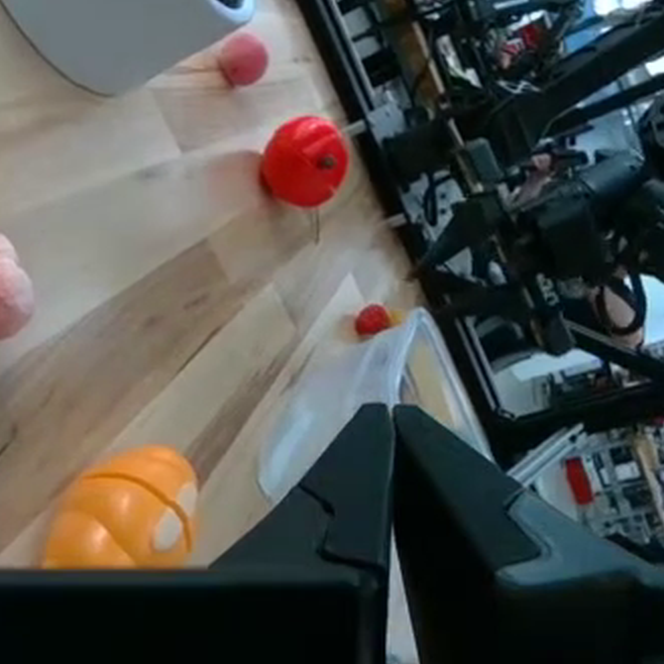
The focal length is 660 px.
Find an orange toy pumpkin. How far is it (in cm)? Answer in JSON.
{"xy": [124, 521], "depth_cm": 20.0}
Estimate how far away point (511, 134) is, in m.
0.677
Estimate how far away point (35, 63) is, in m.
0.269
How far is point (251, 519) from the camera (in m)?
0.305
